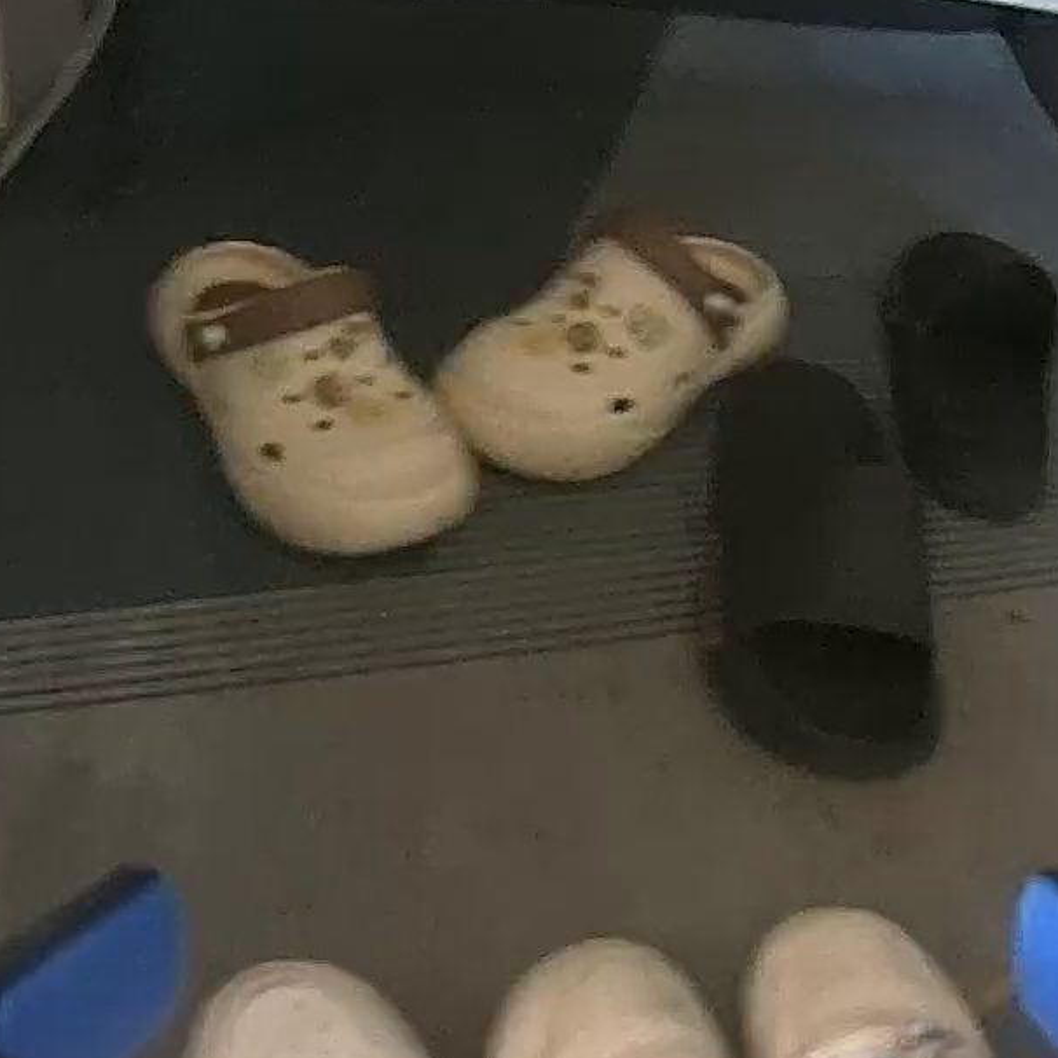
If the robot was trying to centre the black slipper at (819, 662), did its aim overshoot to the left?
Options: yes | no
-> yes
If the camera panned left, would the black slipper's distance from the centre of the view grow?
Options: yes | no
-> yes
